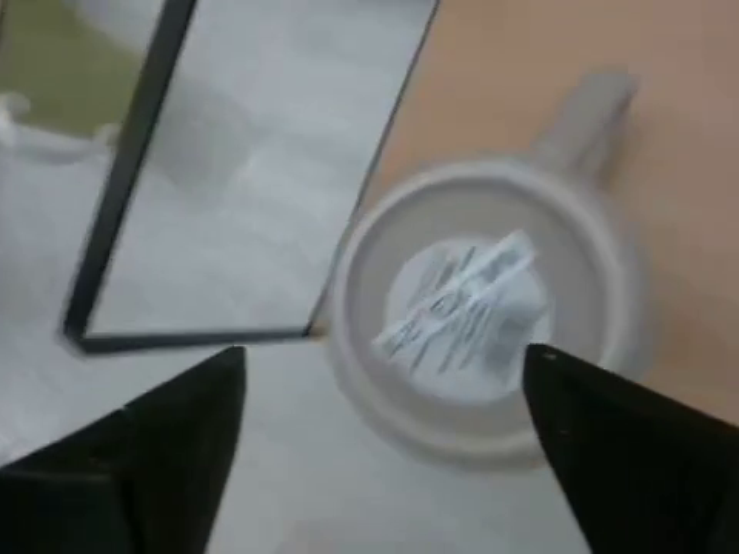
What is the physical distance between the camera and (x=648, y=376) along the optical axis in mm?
191

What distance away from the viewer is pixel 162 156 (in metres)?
0.368

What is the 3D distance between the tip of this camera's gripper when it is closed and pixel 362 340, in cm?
4.1

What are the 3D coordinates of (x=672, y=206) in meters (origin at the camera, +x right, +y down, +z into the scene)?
(0.111, -0.026, 0.191)

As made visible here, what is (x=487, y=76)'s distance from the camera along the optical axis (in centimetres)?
22.3

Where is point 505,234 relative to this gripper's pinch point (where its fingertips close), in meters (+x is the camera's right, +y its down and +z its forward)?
(0.035, -0.031, 0.032)

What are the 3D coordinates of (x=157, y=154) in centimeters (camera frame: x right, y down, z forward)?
(-16.3, -9.4, 37.0)

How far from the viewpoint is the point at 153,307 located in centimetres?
36.2

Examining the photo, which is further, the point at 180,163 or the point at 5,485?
the point at 180,163

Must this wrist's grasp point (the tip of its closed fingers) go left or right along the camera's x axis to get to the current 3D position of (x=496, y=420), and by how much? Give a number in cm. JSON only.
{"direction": "right", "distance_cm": 3.1}

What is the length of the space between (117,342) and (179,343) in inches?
1.01

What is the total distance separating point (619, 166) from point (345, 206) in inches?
5.97

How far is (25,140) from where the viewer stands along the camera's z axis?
292mm

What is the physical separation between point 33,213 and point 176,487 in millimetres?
464

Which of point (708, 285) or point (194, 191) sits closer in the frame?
point (708, 285)

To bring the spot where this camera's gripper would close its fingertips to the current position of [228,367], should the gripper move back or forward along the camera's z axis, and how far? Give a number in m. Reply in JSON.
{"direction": "back", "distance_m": 0.020}

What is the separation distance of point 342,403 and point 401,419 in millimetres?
158

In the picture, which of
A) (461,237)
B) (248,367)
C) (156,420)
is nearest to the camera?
(156,420)

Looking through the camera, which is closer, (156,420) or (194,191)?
(156,420)

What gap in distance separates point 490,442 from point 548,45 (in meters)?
0.166

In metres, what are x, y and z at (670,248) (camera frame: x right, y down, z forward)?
(0.110, -0.010, 0.190)

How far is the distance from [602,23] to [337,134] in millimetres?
153

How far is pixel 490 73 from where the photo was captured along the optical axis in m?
0.222

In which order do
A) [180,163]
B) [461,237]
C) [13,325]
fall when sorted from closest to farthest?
1. [461,237]
2. [180,163]
3. [13,325]

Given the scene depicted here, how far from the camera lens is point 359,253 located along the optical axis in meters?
0.151

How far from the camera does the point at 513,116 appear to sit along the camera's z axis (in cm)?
21.7

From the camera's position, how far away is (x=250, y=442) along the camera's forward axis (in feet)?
1.052
